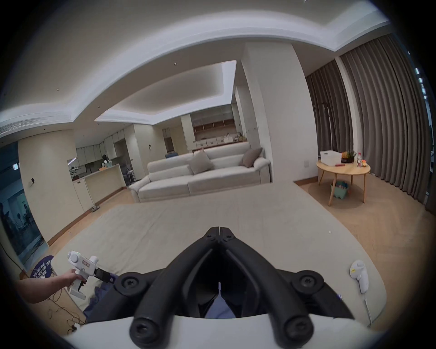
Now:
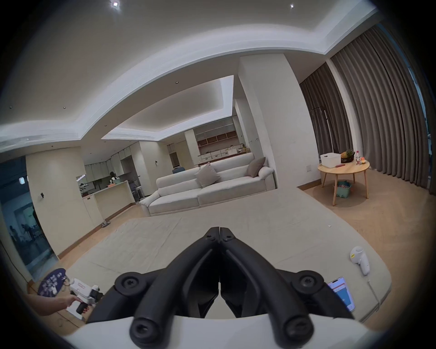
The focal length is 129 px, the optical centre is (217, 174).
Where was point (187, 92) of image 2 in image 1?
[186, 75]
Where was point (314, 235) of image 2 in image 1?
[312, 241]
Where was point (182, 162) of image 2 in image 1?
[176, 147]
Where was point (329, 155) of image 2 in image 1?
[329, 153]
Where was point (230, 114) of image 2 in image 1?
[229, 102]
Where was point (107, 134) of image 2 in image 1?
[101, 116]
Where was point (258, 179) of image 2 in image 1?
[252, 170]
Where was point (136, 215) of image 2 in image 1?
[125, 200]
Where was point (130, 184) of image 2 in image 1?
[122, 168]
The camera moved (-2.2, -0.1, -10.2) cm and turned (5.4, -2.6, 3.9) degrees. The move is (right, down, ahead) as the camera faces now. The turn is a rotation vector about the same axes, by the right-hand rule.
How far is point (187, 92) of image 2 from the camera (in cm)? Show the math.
Match in image 1: (186, 75)
Lens distortion: too large to triangulate
Depth by eye ≈ 286.4 cm
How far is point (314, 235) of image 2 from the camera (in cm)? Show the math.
Match in image 1: (312, 241)
Lens distortion: too large to triangulate
Depth by eye ≈ 44.8 cm
